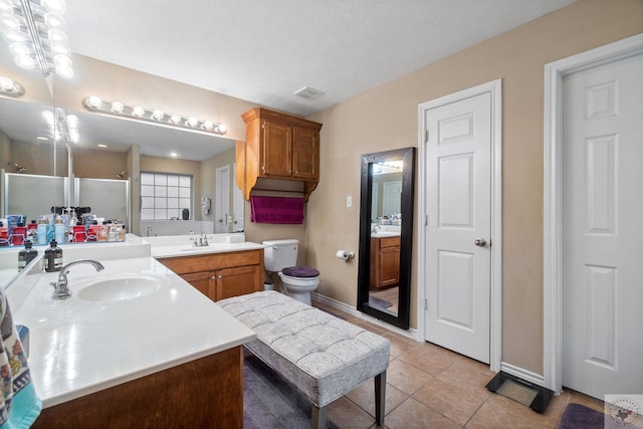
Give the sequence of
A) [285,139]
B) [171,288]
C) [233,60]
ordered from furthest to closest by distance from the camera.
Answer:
[285,139] → [233,60] → [171,288]

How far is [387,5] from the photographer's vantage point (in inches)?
68.1

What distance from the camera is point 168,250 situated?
2477 millimetres

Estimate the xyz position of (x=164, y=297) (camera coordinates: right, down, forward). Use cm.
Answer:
(-63, 33, 112)

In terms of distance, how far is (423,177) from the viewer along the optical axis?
2.41 meters

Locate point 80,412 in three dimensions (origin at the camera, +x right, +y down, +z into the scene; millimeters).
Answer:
(-541, 445, 631)

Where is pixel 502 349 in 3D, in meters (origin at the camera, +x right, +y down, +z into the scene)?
(1.27, 0.94, 1.96)

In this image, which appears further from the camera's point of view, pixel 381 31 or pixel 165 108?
pixel 165 108

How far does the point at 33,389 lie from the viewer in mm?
515

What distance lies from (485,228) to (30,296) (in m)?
2.55

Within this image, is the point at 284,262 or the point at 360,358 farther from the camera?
the point at 284,262

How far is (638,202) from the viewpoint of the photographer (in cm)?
154

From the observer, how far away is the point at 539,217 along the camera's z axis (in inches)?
71.4

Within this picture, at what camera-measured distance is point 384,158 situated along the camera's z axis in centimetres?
271

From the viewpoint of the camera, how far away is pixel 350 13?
1.79m

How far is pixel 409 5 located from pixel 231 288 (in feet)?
8.47

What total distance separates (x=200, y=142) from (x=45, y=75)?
1311 mm

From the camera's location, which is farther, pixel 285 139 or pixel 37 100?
pixel 285 139

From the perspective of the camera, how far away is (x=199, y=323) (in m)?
0.90

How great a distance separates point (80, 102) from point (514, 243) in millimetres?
3506

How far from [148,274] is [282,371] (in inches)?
33.1

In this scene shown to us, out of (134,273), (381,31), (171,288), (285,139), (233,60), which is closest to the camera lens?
(171,288)

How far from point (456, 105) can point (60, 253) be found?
2787 millimetres
